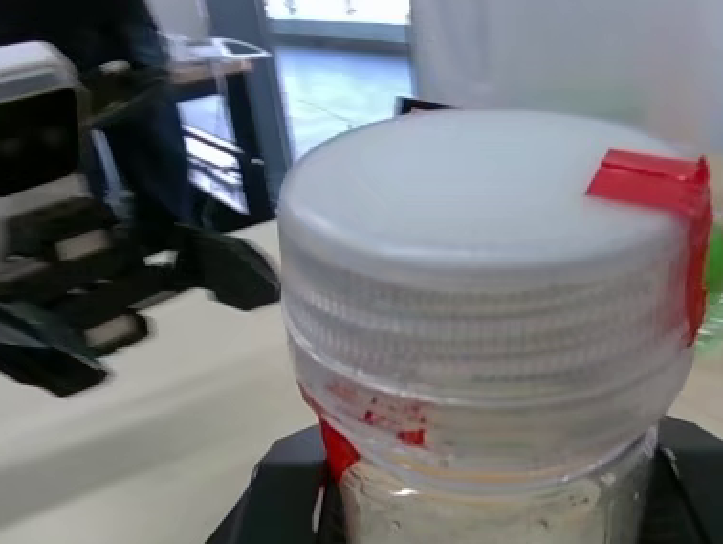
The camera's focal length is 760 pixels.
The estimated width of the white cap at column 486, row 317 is 34 mm.
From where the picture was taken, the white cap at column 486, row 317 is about 57 mm away.
